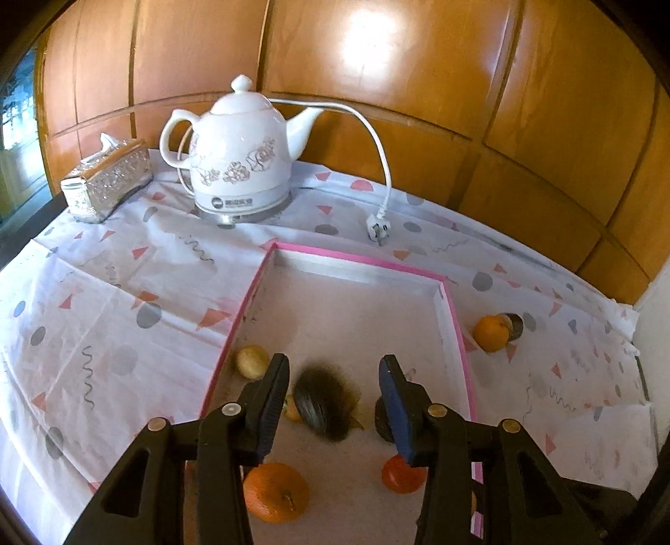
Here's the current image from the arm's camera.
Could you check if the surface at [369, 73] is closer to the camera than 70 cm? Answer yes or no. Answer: yes
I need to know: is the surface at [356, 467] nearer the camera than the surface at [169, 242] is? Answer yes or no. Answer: yes
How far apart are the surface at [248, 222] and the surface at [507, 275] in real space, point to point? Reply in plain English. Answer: Straight-line distance, the surface at [248, 222] to the surface at [507, 275]: 41.0 cm.
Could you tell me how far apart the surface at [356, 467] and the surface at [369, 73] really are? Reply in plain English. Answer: The real-world distance between the surface at [356, 467] and the surface at [369, 73] is approximately 48.3 cm.
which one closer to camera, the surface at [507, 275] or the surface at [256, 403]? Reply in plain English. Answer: Measured from the camera, the closer of the surface at [507, 275] and the surface at [256, 403] is the surface at [256, 403].
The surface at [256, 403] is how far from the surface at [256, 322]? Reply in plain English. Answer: The straight-line distance between the surface at [256, 322] and the surface at [256, 403] is 14.5 cm.
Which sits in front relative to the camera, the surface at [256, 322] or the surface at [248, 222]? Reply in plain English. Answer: Between the surface at [256, 322] and the surface at [248, 222], the one that comes first in depth is the surface at [256, 322].
